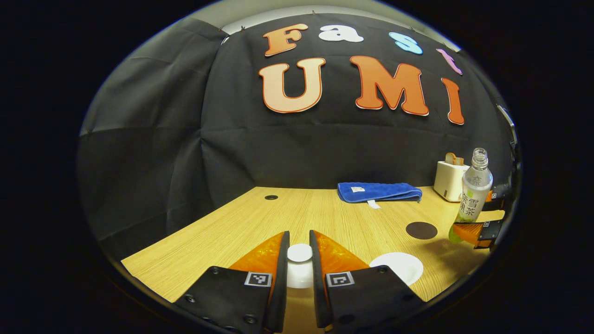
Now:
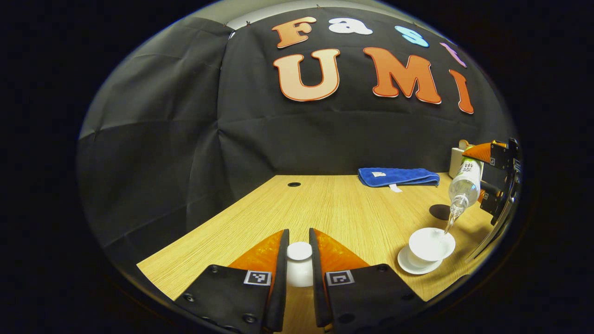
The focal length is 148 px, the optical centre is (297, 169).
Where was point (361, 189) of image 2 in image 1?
[338, 205]
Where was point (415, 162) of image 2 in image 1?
[398, 176]
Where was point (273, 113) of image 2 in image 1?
[254, 124]
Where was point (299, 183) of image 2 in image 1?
[276, 197]
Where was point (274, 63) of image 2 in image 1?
[260, 72]
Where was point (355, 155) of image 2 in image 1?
[334, 168]
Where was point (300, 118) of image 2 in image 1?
[280, 130]
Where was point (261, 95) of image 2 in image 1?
[244, 105]
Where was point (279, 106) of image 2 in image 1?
[261, 117]
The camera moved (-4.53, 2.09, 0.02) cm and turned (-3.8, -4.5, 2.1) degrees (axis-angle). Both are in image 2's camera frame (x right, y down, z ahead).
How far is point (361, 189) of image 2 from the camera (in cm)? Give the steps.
Match in image 1: (338, 205)
Lens distortion: too large to triangulate
Depth by eye ≈ 51.5 cm
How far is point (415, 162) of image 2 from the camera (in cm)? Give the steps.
Match in image 1: (398, 176)
Lens distortion: too large to triangulate
Depth by eye ≈ 52.9 cm
